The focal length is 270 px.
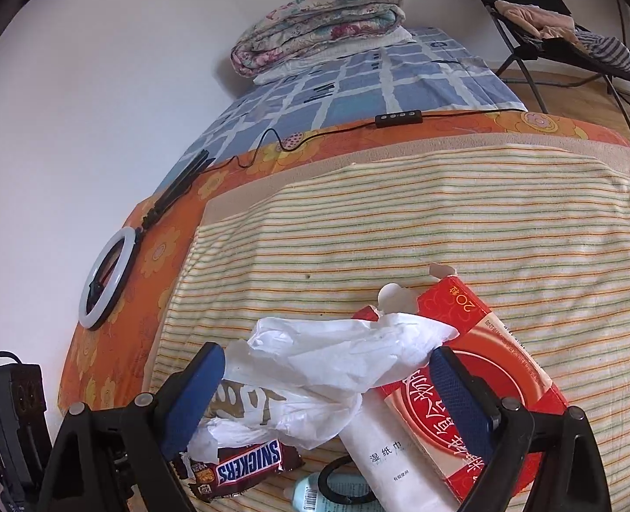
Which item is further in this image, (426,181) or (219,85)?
(219,85)

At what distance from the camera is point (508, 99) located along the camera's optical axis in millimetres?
314

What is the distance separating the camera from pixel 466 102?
13.62 inches

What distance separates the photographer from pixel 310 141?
15.49 inches

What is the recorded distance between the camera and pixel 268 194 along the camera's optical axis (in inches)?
12.24

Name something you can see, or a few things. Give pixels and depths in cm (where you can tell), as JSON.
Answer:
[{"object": "white plastic bag", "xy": [323, 363], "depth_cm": 9.9}, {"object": "ring light", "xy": [105, 280]}, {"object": "folding chair", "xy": [548, 50]}, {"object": "small bottle", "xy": [318, 498], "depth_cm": 11.0}, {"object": "red carton", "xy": [508, 377], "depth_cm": 10.2}]

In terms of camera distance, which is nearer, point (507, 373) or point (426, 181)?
point (507, 373)

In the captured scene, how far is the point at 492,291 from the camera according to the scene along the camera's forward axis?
0.149 m

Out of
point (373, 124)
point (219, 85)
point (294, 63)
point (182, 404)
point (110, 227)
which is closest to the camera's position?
point (182, 404)

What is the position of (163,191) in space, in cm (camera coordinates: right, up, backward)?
(-39.1, 16.9, -60.0)

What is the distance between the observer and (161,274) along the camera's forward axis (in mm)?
361

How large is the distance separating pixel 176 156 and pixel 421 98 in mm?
805

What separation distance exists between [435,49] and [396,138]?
64.0cm

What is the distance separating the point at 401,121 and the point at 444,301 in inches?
11.26

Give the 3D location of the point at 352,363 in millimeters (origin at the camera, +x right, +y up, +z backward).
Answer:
(14, -42, -98)

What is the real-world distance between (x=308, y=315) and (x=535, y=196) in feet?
0.715

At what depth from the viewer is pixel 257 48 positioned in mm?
837

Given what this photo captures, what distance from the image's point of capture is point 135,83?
60.9cm
